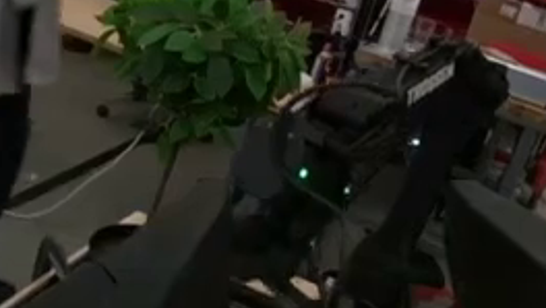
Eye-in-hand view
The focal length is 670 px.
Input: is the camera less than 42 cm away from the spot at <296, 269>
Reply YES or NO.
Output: NO.
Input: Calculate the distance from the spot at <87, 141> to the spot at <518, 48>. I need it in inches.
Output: Looks like 81.0 in.
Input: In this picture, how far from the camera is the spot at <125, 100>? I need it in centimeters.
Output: The camera is 393.1 cm from the spot at <125, 100>.
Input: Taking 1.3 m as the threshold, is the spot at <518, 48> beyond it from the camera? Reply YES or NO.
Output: YES.
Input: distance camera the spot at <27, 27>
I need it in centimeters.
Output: I'd say 145.2 cm.
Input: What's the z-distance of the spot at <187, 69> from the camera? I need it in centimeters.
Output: The camera is 63.5 cm from the spot at <187, 69>.
